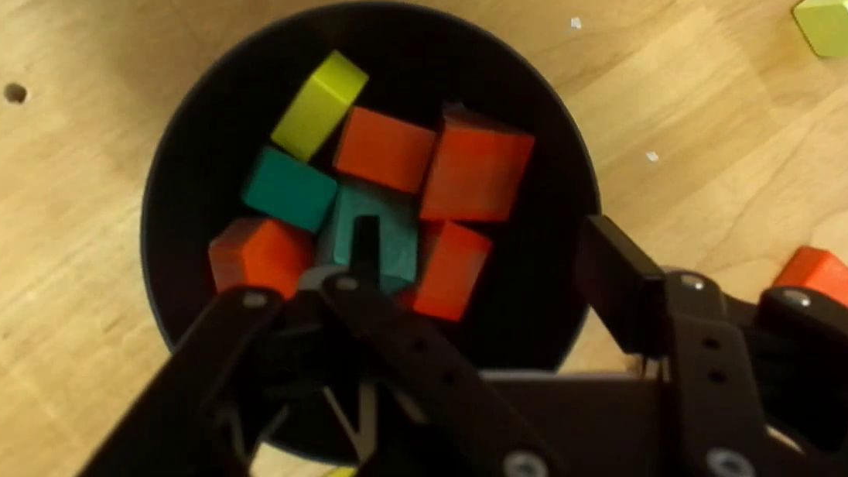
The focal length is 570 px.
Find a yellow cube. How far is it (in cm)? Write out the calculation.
Location: (319, 105)
Endpoints: (287, 151), (350, 62)
Size in the image = sqrt((350 - 287)**2 + (151 - 62)**2) = 109 px
Actual size ~ 4.4 cm
Depth = focal length * actual size / size in the image = 570 * 4.4 / 109 = 23.0 cm
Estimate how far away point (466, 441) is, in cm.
7.1
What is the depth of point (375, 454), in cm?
8.1
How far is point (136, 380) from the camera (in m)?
0.270
